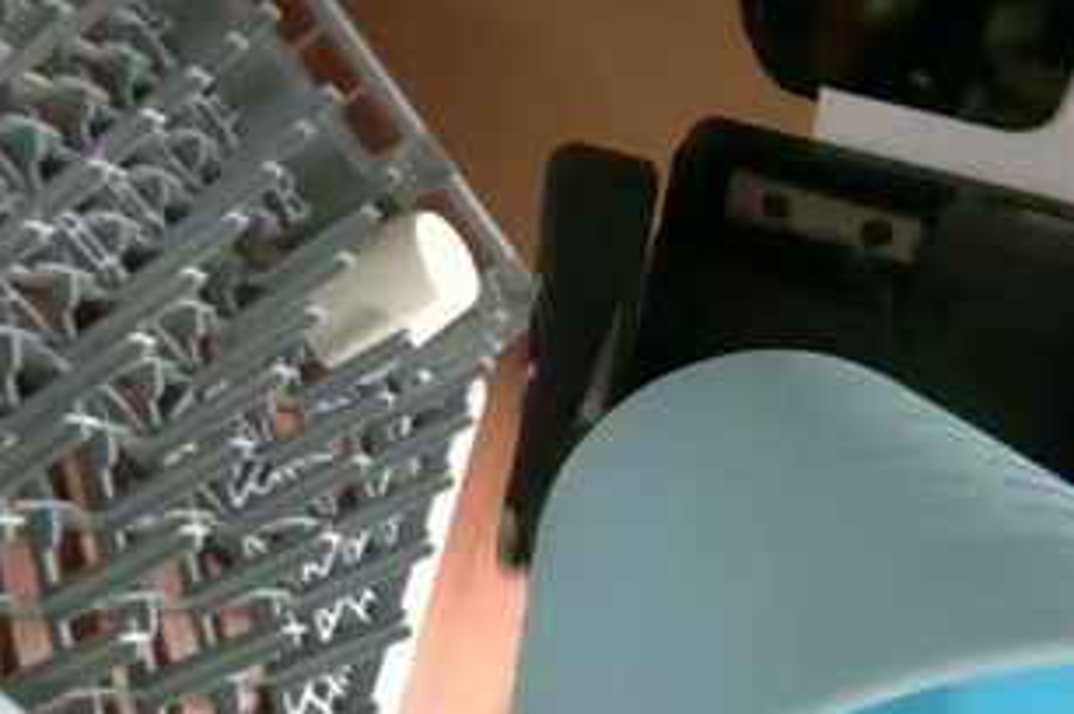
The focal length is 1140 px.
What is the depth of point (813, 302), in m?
0.211
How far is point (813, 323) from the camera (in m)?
0.212
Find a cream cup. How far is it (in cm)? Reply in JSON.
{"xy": [400, 271], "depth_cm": 60.0}
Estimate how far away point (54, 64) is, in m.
0.549
